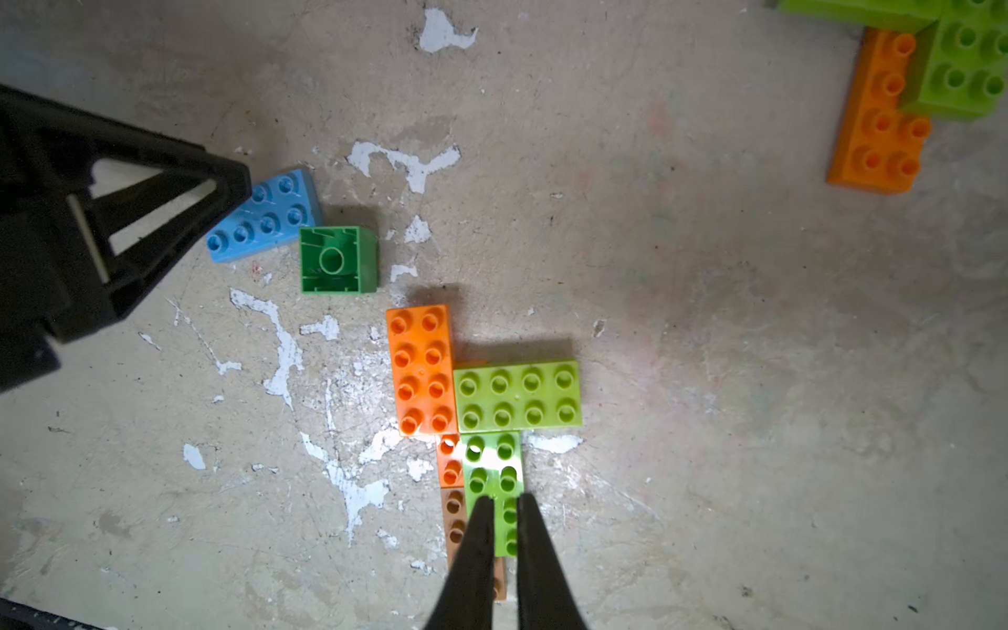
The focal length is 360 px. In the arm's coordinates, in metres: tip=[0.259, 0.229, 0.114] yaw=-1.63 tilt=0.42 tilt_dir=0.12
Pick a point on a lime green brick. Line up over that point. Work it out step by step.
Lime green brick: pixel (518, 401)
Spot straight below the gripper: (517, 412)
Error right in the picture ≈ 0.000 m
Error up in the picture ≈ 0.005 m
Picture right, in the arm's axes = (cos(yaw), sin(yaw)) = (cos(-1.63), sin(-1.63)) = (-0.059, -0.998)
Picture up, in the arm's axes = (-sin(yaw), cos(yaw)) = (0.998, -0.059)
Move = error right × picture right + error up × picture up = 0.000 × (-0.059, -0.998) + 0.005 × (0.998, -0.059) = (0.005, 0.000) m
Target = tip + move = (0.259, 0.229) + (0.005, 0.000) = (0.264, 0.229) m
Distance to move = √(0.005² + 0.000²) = 0.005 m
Lined up before moving (within 0.02 m)? 0.005 < 0.02, so yes
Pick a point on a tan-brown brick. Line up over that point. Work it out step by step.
Tan-brown brick: pixel (453, 518)
Spot straight below the gripper: (517, 412)
Error right in the picture ≈ -0.036 m
Error up in the picture ≈ -0.061 m
Picture right, in the arm's axes = (cos(yaw), sin(yaw)) = (cos(-1.63), sin(-1.63)) = (-0.059, -0.998)
Picture up, in the arm's axes = (-sin(yaw), cos(yaw)) = (0.998, -0.059)
Move = error right × picture right + error up × picture up = -0.036 × (-0.059, -0.998) + (-0.061) × (0.998, -0.059) = (-0.059, 0.040) m
Target = tip + move = (0.259, 0.229) + (-0.059, 0.040) = (0.200, 0.269) m
Distance to move = √((-0.059)² + 0.040²) = 0.071 m
Lined up before moving (within 0.02 m)? 0.071 ≥ 0.02, so no
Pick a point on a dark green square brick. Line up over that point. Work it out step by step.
Dark green square brick: pixel (338, 261)
Spot straight below the gripper: (517, 412)
Error right in the picture ≈ -0.095 m
Error up in the picture ≈ 0.071 m
Picture right, in the arm's axes = (cos(yaw), sin(yaw)) = (cos(-1.63), sin(-1.63)) = (-0.059, -0.998)
Picture up, in the arm's axes = (-sin(yaw), cos(yaw)) = (0.998, -0.059)
Move = error right × picture right + error up × picture up = -0.095 × (-0.059, -0.998) + 0.071 × (0.998, -0.059) = (0.076, 0.091) m
Target = tip + move = (0.259, 0.229) + (0.076, 0.091) = (0.335, 0.320) m
Distance to move = √(0.076² + 0.091²) = 0.119 m
Lined up before moving (within 0.02 m)? 0.119 ≥ 0.02, so no
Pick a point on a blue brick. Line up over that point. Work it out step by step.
Blue brick: pixel (266, 216)
Spot straight below the gripper: (517, 412)
Error right in the picture ≈ -0.135 m
Error up in the picture ≈ 0.094 m
Picture right, in the arm's axes = (cos(yaw), sin(yaw)) = (cos(-1.63), sin(-1.63)) = (-0.059, -0.998)
Picture up, in the arm's axes = (-sin(yaw), cos(yaw)) = (0.998, -0.059)
Move = error right × picture right + error up × picture up = -0.135 × (-0.059, -0.998) + 0.094 × (0.998, -0.059) = (0.102, 0.129) m
Target = tip + move = (0.259, 0.229) + (0.102, 0.129) = (0.361, 0.358) m
Distance to move = √(0.102² + 0.129²) = 0.164 m
Lined up before moving (within 0.02 m)? 0.164 ≥ 0.02, so no
